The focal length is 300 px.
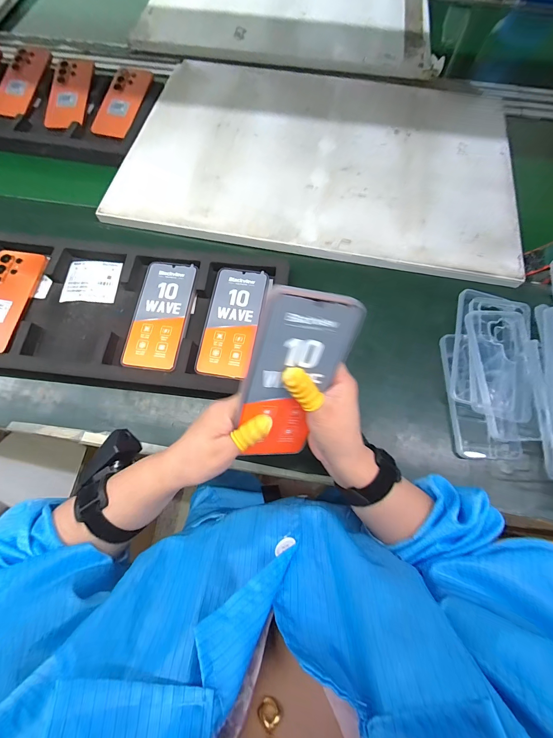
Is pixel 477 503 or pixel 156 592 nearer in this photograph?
pixel 156 592

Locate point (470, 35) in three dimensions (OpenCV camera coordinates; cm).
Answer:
(56.1, -96.5, 87.3)

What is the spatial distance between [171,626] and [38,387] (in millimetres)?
380

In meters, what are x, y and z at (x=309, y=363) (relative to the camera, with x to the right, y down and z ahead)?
(0.028, -0.004, 0.252)

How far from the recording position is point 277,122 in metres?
0.59

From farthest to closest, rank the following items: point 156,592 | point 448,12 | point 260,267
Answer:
point 448,12 > point 260,267 > point 156,592

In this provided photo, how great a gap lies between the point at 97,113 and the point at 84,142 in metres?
0.08

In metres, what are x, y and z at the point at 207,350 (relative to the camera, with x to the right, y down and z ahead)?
(-0.097, -0.026, 0.424)

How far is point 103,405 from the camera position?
42.4cm

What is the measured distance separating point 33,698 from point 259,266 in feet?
1.50

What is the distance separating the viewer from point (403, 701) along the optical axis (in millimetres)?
158

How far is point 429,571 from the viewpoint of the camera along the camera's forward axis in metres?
0.26

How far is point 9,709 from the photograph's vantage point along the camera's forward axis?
0.15 metres

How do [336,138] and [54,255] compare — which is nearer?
[54,255]

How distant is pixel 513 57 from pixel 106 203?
1257mm

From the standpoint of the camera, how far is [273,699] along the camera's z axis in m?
0.18

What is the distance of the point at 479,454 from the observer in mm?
395

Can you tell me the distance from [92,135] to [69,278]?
0.34m

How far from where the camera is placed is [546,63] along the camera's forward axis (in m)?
0.88

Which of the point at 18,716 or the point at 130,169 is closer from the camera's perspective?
the point at 18,716

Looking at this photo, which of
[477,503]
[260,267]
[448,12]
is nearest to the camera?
[477,503]

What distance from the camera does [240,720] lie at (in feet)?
0.56
